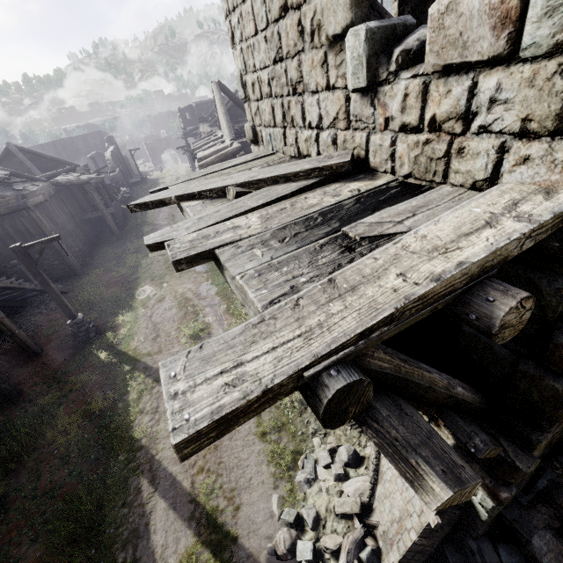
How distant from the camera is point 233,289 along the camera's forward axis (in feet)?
7.05

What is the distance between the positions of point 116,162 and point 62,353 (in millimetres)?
32868

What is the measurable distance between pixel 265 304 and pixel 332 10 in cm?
302

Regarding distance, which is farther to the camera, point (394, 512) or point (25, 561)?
point (25, 561)

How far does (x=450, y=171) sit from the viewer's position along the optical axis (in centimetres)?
238

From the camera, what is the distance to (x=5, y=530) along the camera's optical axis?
6.62m

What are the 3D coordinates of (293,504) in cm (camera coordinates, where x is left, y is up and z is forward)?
(-24, -455, 574)

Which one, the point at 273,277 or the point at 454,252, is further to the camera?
the point at 273,277

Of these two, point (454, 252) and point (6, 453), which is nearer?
point (454, 252)

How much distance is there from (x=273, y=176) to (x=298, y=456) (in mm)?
6291

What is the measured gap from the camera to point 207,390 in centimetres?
121

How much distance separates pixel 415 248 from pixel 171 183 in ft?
14.5

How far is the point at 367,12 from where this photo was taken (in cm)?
259

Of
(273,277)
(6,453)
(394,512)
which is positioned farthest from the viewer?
(6,453)

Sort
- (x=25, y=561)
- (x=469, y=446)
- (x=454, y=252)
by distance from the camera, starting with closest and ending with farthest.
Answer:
(x=454, y=252)
(x=469, y=446)
(x=25, y=561)

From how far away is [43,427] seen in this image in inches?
346

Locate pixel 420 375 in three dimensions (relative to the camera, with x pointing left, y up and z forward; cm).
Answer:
(-92, -62, 186)

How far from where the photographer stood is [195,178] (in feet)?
15.8

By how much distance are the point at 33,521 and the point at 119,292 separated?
432 inches

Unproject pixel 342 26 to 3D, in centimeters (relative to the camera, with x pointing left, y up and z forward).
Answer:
(-59, 245, 270)

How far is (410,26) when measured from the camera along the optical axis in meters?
2.60

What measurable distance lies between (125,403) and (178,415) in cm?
983

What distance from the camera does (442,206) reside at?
219cm
